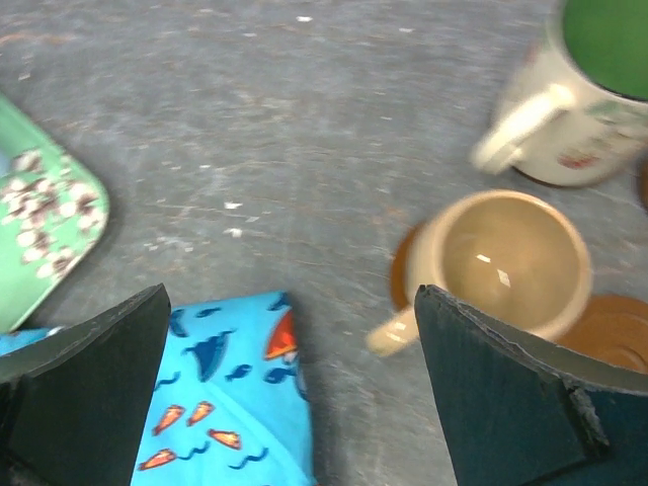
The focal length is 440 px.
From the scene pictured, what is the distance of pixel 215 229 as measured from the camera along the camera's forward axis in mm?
364

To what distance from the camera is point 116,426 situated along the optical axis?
0.340 feet

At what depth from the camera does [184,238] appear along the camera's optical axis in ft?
1.19

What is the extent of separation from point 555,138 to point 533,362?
26.2 cm

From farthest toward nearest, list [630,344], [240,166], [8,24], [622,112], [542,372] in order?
[8,24], [240,166], [630,344], [622,112], [542,372]

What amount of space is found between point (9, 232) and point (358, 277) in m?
0.31

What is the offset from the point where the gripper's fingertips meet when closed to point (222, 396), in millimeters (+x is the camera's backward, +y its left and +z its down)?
(-129, 55, 82)

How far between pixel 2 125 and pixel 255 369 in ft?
1.14

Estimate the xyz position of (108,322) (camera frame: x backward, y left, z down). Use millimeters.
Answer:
(-103, 52, 19)

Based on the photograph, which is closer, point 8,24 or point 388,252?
point 388,252

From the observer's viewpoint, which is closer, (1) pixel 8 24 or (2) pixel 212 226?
(2) pixel 212 226

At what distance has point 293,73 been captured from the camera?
0.41 metres

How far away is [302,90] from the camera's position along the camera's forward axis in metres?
0.40

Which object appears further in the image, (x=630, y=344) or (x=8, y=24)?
(x=8, y=24)

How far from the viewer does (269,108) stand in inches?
15.60

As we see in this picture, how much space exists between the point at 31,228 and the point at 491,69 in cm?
43.1

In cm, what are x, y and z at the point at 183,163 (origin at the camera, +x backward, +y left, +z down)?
(-38.4, 12.6, -7.1)

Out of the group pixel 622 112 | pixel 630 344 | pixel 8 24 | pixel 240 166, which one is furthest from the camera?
pixel 8 24

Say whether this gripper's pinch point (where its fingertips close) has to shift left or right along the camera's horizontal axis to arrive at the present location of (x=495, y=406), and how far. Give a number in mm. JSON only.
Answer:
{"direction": "right", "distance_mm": 47}

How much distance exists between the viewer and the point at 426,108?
390 mm

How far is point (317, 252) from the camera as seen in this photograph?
1.164 ft

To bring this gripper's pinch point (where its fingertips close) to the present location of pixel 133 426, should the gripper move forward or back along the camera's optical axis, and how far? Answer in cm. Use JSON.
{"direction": "back", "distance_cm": 3.6}

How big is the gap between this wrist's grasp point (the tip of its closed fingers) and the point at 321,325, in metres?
0.20

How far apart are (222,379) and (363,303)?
0.400 ft

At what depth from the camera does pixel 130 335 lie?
0.11 metres

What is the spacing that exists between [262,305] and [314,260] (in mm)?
63

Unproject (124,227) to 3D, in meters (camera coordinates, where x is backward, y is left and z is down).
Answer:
(-0.368, 0.174, -0.014)
